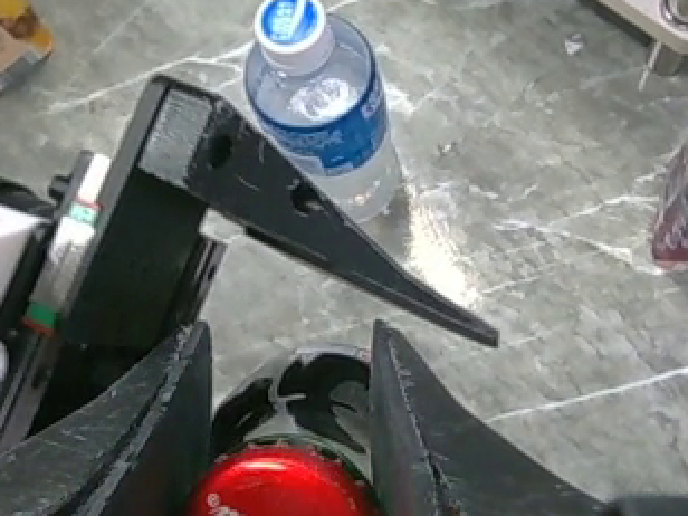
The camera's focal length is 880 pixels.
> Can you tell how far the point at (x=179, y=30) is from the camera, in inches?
23.7 inches
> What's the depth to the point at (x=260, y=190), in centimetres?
20.2 centimetres
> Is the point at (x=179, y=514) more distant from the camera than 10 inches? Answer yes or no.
no
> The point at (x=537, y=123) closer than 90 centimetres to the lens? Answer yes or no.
yes
